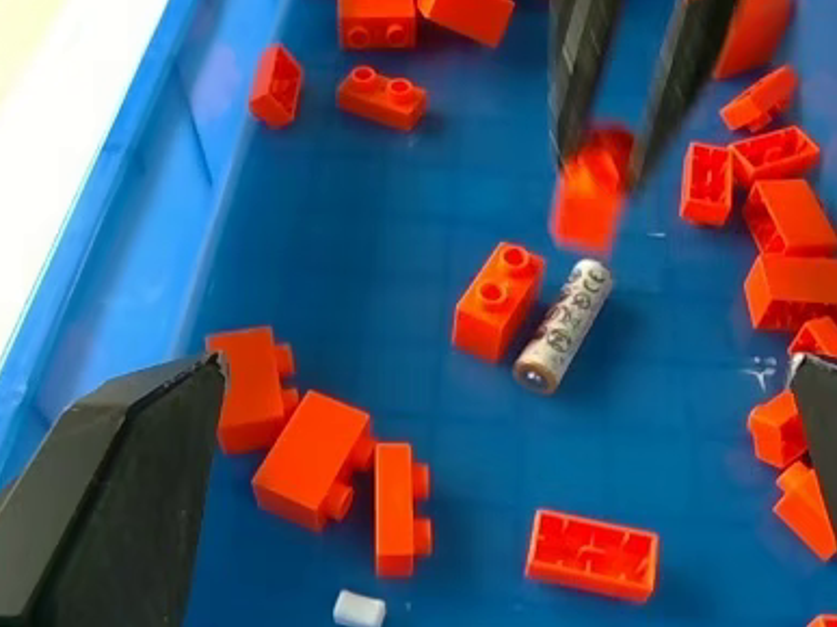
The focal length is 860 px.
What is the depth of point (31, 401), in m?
0.167
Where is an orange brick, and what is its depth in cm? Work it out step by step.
Pixel: (496, 297)
Edges: (467, 354), (528, 249)
Apparent span = sqrt((528 - 467)^2 + (354 - 249)^2) = 121 px
Actual span ≈ 3.5 cm
Distance = focal length * actual span / apparent span = 860 * 3.5 / 121 = 24.9 cm
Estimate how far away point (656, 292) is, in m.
0.262
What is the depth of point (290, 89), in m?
0.308
